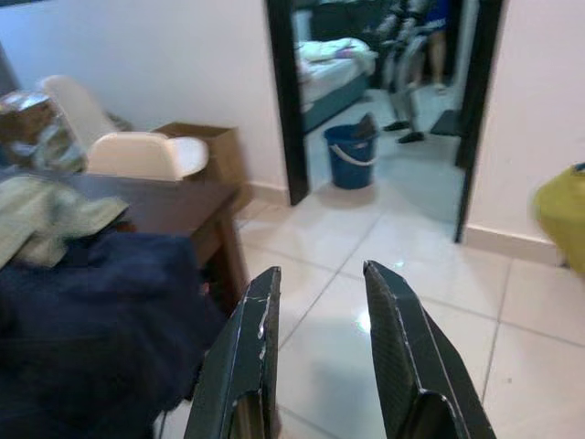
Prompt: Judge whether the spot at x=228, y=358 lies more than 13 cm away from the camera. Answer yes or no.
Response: No

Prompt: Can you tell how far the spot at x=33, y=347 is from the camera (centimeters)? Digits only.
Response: 32.3

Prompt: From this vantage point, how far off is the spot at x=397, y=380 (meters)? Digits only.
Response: 0.077

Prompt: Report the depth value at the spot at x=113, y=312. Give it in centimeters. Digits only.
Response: 37.3

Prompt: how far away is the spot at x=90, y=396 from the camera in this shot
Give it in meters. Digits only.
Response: 0.327

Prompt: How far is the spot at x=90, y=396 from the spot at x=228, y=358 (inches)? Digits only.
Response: 13.1

